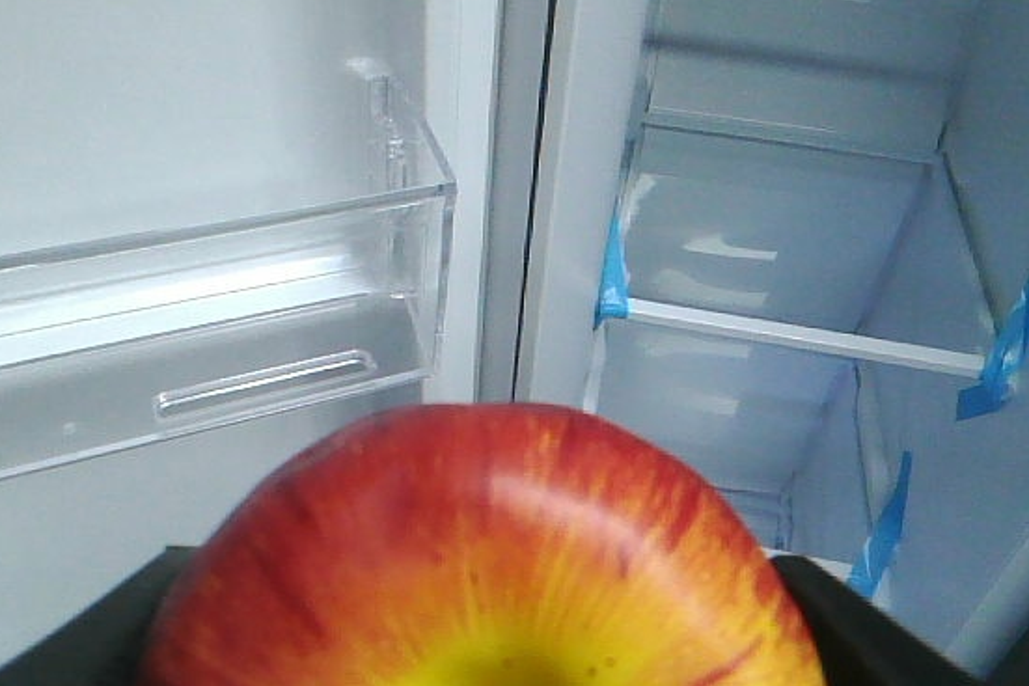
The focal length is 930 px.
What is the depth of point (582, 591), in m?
0.09
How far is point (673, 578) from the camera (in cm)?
8.9
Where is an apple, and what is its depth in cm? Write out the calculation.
Position in the image: (483, 636)
Edge pixels: (151, 634), (808, 634)
Span in the image = 808 - 151 = 657 px
Actual span ~ 6.5 cm
Distance = focal length * actual span / span in the image = 930 * 6.5 / 657 = 9.2 cm
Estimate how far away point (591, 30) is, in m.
0.41
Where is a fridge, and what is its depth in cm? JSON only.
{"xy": [757, 217], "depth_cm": 91.9}
